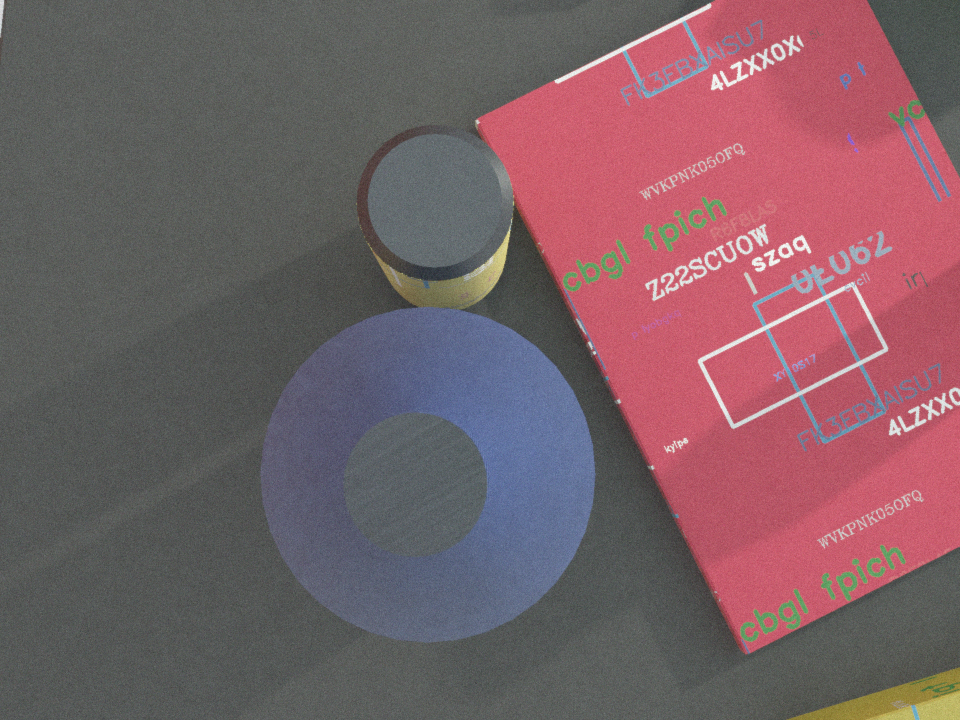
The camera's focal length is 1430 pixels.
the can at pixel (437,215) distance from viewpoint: 47.9 cm.
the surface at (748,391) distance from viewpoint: 59.7 cm.
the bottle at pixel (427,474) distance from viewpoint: 29.8 cm.
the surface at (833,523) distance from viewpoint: 59.4 cm.
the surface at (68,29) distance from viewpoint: 61.7 cm.
